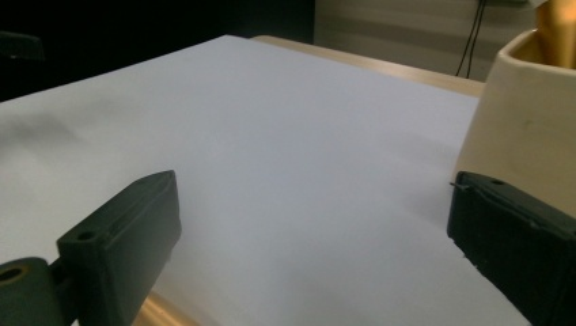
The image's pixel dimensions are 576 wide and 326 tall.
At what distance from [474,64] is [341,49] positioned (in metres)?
0.675

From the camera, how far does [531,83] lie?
0.151 meters

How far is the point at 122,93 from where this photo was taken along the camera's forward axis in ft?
1.410

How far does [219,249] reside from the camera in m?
0.204

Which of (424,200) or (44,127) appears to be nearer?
(424,200)

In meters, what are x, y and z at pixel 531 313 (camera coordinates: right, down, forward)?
(0.053, 0.033, 0.064)

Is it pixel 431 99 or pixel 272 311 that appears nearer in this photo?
pixel 272 311

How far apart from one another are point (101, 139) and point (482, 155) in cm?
36.5

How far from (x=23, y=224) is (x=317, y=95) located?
0.319 meters

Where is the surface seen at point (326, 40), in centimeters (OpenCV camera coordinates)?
(22.6, -70.6, 169.8)

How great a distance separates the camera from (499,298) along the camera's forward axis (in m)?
0.165

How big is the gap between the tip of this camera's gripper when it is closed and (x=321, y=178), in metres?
0.143

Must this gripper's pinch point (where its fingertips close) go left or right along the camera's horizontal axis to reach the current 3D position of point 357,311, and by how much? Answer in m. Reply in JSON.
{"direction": "right", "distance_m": 0.031}

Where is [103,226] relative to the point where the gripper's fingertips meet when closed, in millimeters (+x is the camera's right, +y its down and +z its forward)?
(-47, 7, -51)

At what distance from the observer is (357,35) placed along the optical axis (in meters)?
1.563

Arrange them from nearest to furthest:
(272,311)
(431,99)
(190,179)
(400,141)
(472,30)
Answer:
(272,311), (190,179), (400,141), (431,99), (472,30)

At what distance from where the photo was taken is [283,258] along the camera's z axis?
19.4cm

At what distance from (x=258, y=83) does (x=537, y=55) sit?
31.3 cm

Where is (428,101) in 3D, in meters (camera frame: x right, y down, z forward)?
(0.168, -0.073, 0.351)

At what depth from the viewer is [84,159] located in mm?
301

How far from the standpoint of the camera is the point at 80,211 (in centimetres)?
24.2

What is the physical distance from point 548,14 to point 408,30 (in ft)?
4.540

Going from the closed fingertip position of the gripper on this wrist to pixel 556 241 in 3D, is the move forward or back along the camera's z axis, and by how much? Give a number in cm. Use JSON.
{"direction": "back", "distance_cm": 5.4}

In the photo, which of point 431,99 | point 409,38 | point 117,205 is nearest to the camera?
point 117,205

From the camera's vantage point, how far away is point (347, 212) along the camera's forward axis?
0.222m

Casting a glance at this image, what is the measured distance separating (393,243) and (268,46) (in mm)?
465

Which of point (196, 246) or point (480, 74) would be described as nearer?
point (196, 246)
